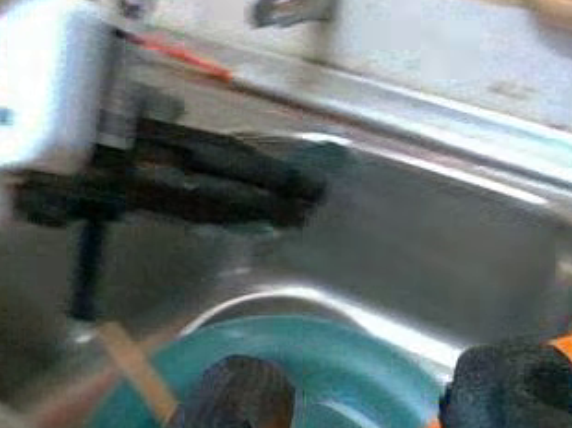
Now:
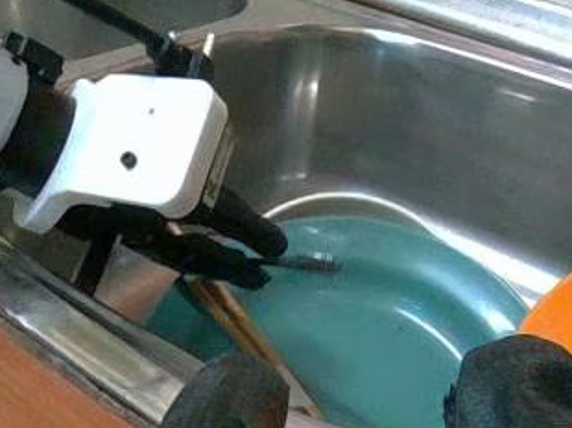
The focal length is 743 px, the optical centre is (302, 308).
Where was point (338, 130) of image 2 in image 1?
hidden
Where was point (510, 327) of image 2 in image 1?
[438, 418]
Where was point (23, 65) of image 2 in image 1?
moved
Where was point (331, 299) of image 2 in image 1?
hidden
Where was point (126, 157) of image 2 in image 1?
moved
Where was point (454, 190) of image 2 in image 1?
[388, 281]
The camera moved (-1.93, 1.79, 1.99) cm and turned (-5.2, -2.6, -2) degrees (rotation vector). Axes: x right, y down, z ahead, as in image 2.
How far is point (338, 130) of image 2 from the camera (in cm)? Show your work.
Match in image 1: hidden, so can't triangulate
Depth by eye: about 58.6 cm
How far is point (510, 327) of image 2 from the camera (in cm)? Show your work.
Match in image 1: (438, 418)
Lens distortion: small
With the camera's turn undone = (438, 418) rotated by (5.2, 2.6, 2) degrees = (469, 356)
Shift in x = 469 - 510 = -41 px
Pixels from centre = 469 - 302 = 167 px
Depth = (focal length * move right - pixels from centre * move ahead) / shift = (743 * (-1.93) - 167 * 1.99) / (-41) = (-1433.99 - 332.33) / (-41) = -1766.32 / (-41) = 43.1 cm
